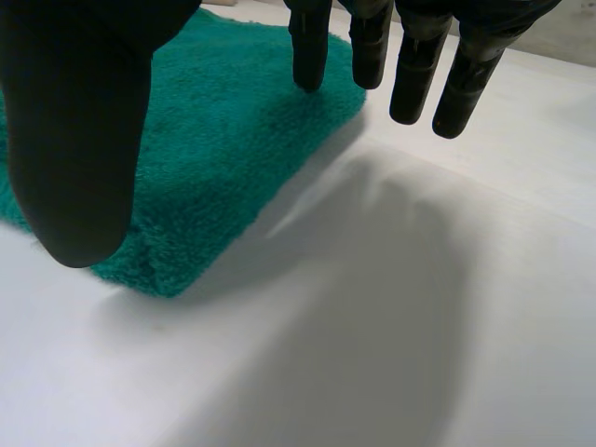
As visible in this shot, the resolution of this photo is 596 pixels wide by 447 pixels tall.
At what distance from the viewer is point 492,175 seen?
220mm

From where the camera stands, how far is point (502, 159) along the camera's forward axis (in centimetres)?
23.7

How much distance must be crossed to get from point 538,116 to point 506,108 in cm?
2.7

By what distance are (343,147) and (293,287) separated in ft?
0.358

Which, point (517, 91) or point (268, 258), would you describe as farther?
point (517, 91)

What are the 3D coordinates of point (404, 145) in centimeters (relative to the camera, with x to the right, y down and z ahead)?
(7.1, -4.8, 23.6)

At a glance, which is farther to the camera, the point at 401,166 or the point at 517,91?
the point at 517,91

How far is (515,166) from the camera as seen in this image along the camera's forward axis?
23.2 centimetres

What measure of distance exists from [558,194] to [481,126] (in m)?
0.089

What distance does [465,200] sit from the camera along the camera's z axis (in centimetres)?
19.8

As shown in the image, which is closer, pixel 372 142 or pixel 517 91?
pixel 372 142

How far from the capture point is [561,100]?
37.1 cm

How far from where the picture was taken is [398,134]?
24.9 cm

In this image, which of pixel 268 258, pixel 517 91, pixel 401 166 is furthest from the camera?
pixel 517 91

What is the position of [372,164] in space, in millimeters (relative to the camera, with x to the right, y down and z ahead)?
(46, -33, 214)

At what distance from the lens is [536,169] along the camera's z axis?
0.232 meters

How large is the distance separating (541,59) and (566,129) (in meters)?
0.365

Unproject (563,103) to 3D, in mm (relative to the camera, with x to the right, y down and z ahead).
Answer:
(266, -115, 359)

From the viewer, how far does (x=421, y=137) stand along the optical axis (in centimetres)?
24.9

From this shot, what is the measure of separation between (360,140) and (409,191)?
0.053m

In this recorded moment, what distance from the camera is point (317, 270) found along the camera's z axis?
0.155 meters

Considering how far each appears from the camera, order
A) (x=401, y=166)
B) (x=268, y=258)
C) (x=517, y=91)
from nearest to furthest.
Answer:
(x=268, y=258)
(x=401, y=166)
(x=517, y=91)

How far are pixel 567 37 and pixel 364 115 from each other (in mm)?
527
